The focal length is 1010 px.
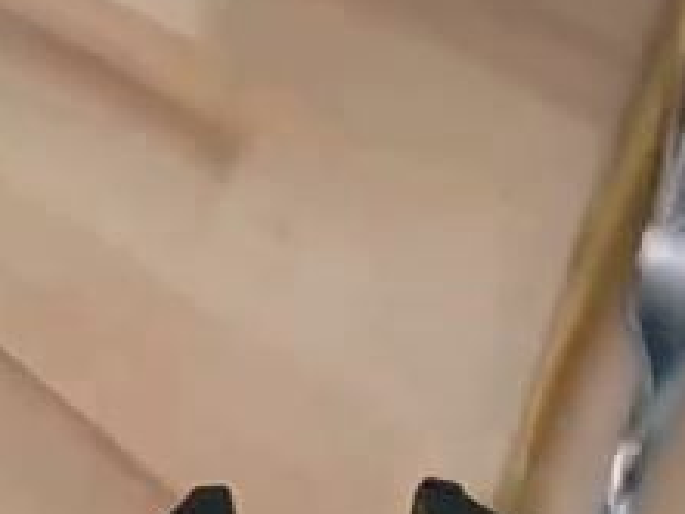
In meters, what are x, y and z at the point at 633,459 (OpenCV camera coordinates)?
(0.050, 0.036, 0.178)

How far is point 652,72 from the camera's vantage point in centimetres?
18.1

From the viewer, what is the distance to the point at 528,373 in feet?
0.62

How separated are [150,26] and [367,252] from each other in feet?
0.26

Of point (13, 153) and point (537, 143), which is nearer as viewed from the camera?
point (537, 143)

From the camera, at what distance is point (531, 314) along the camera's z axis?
19.0 cm

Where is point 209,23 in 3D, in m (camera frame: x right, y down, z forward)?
(-0.031, -0.053, 0.231)

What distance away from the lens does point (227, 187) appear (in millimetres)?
225

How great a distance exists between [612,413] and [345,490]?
2.23 inches

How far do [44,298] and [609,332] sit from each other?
14.0 centimetres

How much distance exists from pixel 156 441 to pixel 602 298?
0.351 feet

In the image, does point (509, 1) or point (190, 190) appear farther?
point (190, 190)

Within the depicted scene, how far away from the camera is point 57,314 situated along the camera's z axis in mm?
247

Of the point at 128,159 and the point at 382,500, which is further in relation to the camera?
the point at 128,159

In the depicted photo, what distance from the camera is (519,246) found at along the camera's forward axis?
19.2cm

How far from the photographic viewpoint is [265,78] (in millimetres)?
222

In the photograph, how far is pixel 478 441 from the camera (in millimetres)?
192

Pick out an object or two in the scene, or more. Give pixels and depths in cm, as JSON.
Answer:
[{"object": "gold utensil", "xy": [640, 205], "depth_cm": 17.9}]
